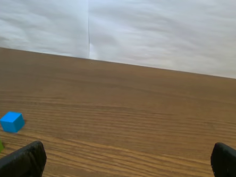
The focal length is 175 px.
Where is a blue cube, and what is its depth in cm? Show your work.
Position in the image: (11, 121)
Edges: (12, 111), (12, 132)
Span in the image = 132 - 111 = 21 px
Real span: about 3.9 cm
Distance = focal length * real span / span in the image = 175 * 3.9 / 21 = 32.5 cm
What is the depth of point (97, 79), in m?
0.517
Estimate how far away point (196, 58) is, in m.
0.588
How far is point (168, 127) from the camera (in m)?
0.368
